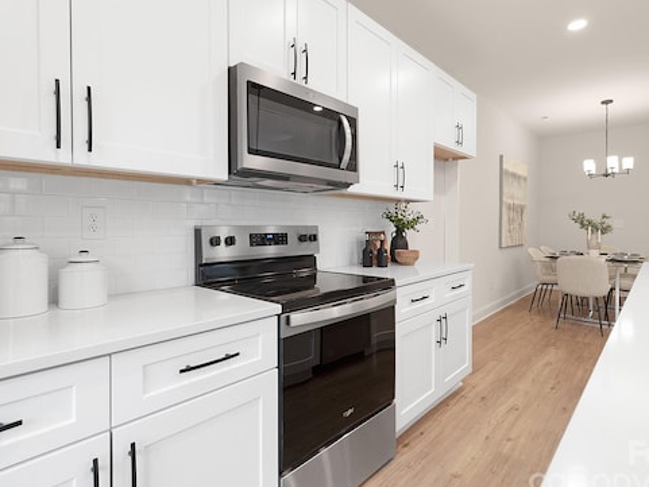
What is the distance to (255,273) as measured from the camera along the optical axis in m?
2.01

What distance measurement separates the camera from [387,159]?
2416 millimetres

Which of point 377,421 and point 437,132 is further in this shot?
point 437,132

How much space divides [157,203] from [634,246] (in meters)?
6.87

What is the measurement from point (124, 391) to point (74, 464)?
0.18m

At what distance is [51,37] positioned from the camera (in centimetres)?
115

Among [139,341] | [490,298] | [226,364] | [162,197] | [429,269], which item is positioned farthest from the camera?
[490,298]

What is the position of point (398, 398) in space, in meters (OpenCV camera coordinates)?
(0.39, 0.80, 2.11)

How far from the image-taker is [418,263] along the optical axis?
2.87 metres

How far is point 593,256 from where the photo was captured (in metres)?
4.45

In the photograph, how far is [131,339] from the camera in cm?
105

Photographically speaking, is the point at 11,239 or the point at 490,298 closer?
the point at 11,239

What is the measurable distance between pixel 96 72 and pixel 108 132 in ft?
0.60

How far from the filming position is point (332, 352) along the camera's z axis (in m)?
1.63

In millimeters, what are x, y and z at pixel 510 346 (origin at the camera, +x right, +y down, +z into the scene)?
(1783, 975, 3832)

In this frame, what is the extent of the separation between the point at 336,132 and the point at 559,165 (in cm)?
612

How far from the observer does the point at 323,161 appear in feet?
6.18

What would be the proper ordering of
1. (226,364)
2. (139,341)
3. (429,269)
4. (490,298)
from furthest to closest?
(490,298) > (429,269) > (226,364) > (139,341)

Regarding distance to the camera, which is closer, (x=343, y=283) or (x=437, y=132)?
(x=343, y=283)

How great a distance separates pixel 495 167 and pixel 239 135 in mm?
4422

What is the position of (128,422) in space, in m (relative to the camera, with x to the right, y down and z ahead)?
(-0.50, 0.46, 1.07)

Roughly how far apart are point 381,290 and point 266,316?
0.67 meters

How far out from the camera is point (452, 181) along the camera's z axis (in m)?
3.69
